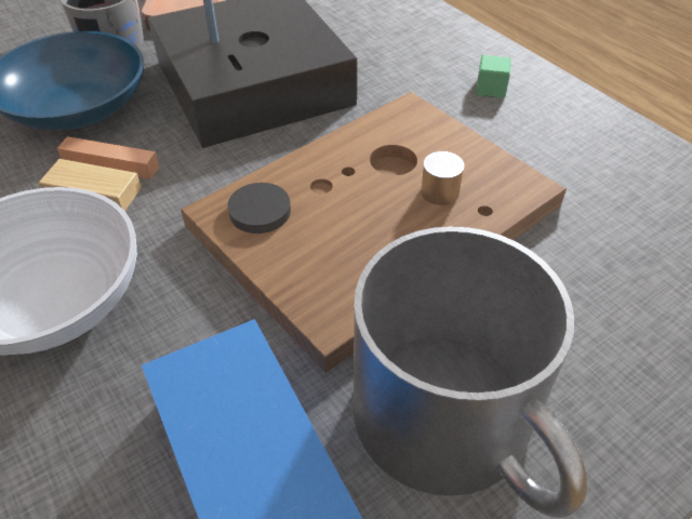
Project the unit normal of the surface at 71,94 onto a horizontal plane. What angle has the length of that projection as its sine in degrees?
~0°
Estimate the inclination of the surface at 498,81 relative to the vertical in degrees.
~0°
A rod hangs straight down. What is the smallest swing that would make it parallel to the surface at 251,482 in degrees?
~90°
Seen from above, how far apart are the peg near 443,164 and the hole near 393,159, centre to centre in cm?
~4.4 cm
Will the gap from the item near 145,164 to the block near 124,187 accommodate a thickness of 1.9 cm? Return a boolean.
False
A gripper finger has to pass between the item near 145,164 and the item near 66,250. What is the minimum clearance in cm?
~5.9 cm
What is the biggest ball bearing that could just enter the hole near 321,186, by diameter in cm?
~1.5 cm
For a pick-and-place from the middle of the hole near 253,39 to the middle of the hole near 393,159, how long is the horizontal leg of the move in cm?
~15.4 cm
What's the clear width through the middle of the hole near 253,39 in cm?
~2.4 cm
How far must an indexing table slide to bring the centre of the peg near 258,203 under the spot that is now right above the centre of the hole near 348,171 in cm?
~6.8 cm
